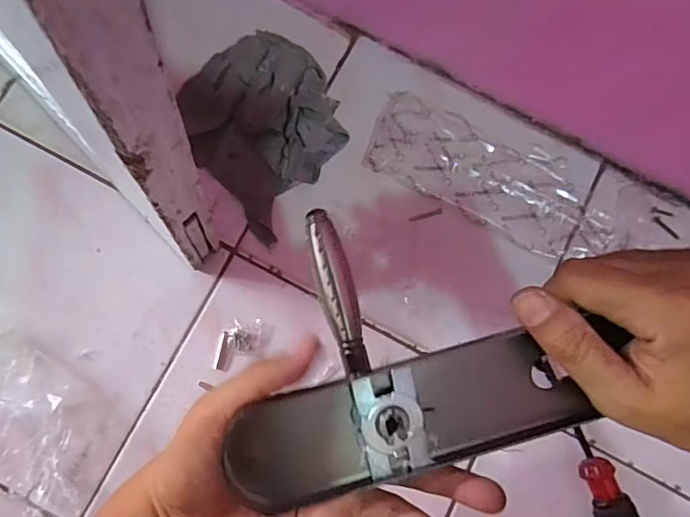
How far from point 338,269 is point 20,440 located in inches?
14.81

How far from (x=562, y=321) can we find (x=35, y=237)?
0.476 metres

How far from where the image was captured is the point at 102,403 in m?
0.469

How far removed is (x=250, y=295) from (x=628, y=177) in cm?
42.1

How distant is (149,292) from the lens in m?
0.499

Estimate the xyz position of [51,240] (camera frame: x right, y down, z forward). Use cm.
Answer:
(-29.8, -1.8, 49.1)

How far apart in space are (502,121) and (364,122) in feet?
0.492

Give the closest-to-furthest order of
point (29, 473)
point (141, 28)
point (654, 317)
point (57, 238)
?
1. point (141, 28)
2. point (654, 317)
3. point (29, 473)
4. point (57, 238)

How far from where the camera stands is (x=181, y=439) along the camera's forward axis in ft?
0.805

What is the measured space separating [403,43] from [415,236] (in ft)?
0.738

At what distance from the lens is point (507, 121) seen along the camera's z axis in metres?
0.603

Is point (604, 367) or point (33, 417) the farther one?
point (33, 417)

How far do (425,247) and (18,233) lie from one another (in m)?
0.415

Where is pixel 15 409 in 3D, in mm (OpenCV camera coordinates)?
(-307, 141, 443)

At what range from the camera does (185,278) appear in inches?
19.98

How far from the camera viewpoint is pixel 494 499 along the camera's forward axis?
0.260 meters

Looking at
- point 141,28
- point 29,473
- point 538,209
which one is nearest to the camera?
point 141,28

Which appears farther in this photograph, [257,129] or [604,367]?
[257,129]

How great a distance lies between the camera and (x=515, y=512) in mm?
517

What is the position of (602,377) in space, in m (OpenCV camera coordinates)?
(0.111, 0.053, 0.247)

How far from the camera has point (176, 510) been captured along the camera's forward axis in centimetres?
25.0

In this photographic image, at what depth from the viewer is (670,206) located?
24.12 inches

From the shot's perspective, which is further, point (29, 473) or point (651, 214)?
point (651, 214)
